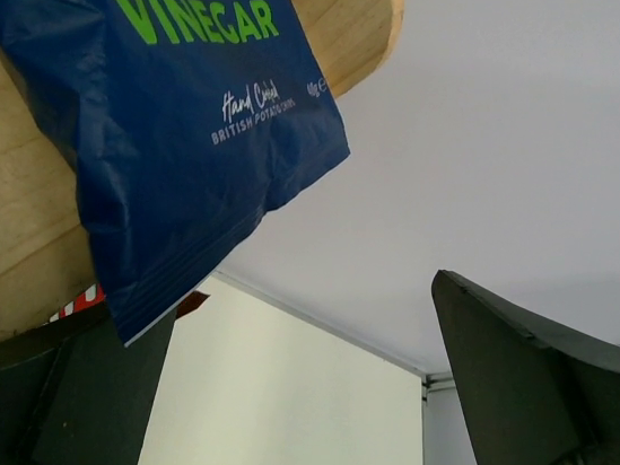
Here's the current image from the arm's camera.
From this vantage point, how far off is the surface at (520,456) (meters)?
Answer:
0.091 m
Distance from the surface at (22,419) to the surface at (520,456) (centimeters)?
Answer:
9.3 cm
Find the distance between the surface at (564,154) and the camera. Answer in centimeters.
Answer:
38.6 cm
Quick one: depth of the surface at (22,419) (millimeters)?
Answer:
70 mm
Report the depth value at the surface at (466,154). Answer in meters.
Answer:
0.402 m
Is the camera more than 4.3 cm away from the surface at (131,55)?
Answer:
yes
